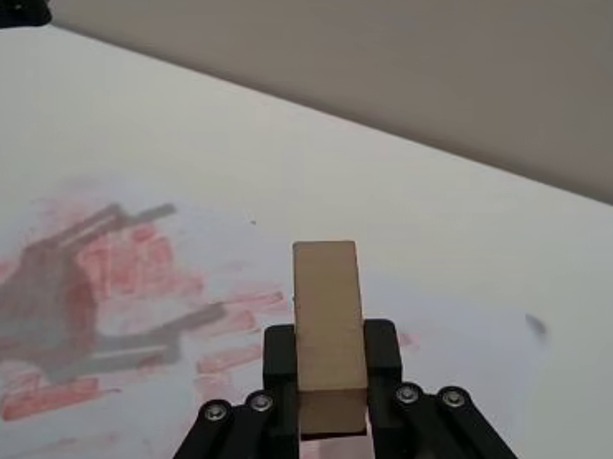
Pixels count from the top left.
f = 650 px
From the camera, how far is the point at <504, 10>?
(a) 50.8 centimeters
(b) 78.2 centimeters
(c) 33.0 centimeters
c

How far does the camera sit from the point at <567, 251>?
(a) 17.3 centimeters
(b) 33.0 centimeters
b

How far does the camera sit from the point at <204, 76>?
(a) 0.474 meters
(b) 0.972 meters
a

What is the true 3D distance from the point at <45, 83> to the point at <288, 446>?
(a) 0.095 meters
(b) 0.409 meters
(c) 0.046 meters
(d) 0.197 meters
b

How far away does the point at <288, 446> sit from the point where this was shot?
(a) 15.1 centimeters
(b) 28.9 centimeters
a

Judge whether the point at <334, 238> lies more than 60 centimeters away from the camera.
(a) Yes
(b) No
b

